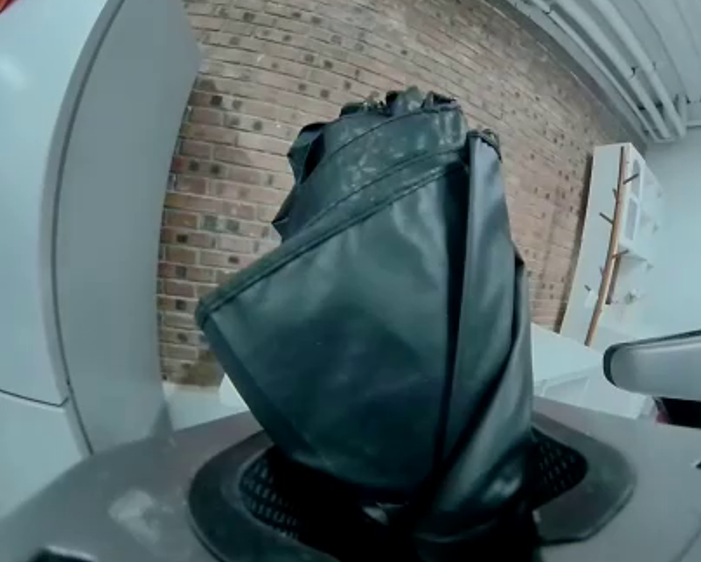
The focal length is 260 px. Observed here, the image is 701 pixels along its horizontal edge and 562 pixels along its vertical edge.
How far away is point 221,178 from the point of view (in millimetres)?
832

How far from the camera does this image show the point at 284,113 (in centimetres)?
82.5

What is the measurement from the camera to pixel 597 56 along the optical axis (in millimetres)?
881

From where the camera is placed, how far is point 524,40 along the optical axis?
3.019ft

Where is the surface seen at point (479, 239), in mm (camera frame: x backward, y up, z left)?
(-59, 10, -31)

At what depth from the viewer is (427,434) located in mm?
62

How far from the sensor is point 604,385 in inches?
36.99

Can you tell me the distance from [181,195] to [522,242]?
152.7cm

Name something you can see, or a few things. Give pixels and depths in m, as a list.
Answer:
- umbrella [388, 312]: 0.059 m

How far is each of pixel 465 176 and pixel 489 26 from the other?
1618mm

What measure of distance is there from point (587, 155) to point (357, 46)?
5.285 ft

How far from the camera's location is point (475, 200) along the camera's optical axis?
59mm

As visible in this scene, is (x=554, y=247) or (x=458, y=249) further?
(x=554, y=247)

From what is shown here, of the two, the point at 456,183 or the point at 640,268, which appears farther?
the point at 640,268

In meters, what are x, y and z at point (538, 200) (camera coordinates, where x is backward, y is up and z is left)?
(-1.166, 0.443, -1.013)

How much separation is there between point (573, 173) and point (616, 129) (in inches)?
35.66

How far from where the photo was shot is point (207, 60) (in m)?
0.716

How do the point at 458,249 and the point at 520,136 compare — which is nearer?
the point at 458,249
